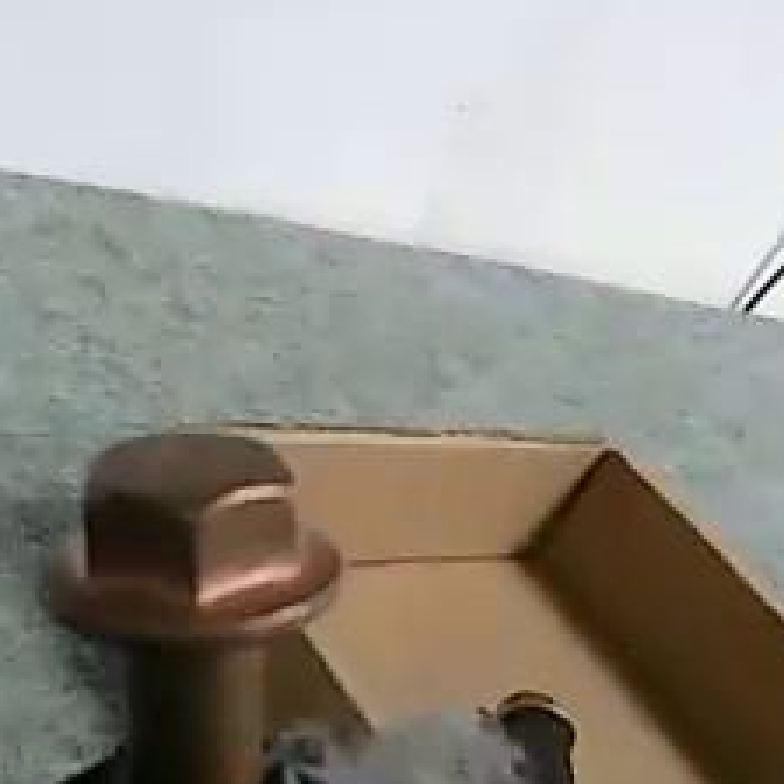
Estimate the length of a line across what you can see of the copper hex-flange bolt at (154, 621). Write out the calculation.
Real span: about 1.6 cm
Endpoints: (50, 582), (260, 661)
Span in the image = sqrt((260 - 50)^2 + (661 - 582)^2) = 224 px
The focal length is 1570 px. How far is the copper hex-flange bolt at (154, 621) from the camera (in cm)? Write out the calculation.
Depth = focal length * real span / span in the image = 1570 * 1.6 / 224 = 11.2 cm
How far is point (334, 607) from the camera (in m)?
0.376
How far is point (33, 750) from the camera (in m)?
0.296
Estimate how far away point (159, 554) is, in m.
0.104
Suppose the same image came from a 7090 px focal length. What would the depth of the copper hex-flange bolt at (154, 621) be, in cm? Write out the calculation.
Depth = focal length * real span / span in the image = 7090 * 1.6 / 224 = 50.6 cm
